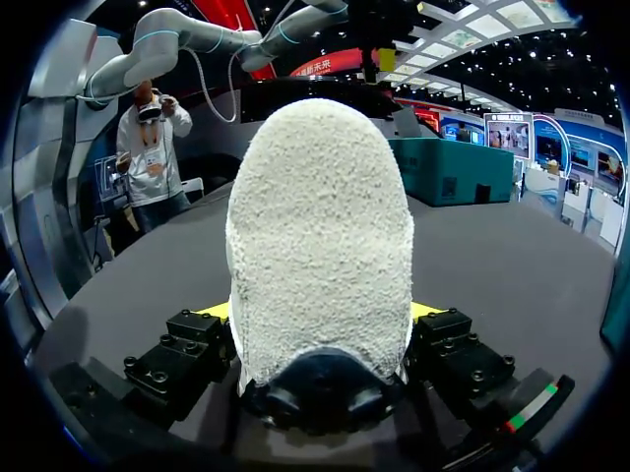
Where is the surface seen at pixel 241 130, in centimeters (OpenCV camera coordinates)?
(-98.1, -121.0, 230.6)

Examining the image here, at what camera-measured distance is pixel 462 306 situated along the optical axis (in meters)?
0.135

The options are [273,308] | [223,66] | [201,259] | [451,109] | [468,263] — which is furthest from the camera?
[451,109]

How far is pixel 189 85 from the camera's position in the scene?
7.351ft

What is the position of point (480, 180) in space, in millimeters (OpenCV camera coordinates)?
(371, -106, 367)

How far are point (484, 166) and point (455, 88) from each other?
6.910 m

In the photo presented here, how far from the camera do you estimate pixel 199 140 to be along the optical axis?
7.324 ft

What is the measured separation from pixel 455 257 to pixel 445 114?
664.5 cm

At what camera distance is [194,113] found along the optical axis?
211.7 cm

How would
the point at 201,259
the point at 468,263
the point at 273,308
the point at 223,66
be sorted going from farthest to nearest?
the point at 223,66 → the point at 201,259 → the point at 468,263 → the point at 273,308

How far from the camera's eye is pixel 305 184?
0.054 m

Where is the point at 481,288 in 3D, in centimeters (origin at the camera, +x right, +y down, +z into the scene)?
(15.4, 5.9, 14.8)

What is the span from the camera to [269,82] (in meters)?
2.142

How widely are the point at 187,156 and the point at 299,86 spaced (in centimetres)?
171.8

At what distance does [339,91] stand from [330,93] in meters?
0.118

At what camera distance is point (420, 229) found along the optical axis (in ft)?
0.938

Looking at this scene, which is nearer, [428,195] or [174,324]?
[174,324]

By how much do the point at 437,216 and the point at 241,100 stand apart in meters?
2.720

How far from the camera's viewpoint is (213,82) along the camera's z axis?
2.451 metres

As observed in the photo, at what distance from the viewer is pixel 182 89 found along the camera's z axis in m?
2.241

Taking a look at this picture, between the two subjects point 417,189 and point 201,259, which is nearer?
point 201,259

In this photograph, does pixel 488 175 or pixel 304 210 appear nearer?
pixel 304 210

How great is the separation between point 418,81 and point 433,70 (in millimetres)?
627
